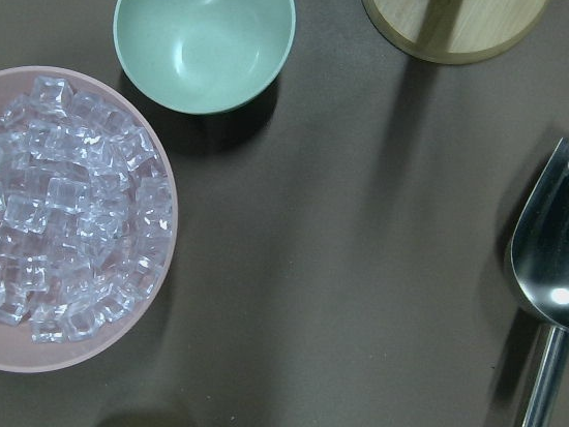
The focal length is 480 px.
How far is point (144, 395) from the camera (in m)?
0.392
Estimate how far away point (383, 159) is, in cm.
38.6
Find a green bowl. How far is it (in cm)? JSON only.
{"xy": [204, 23], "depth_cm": 40.3}
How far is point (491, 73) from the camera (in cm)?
38.3
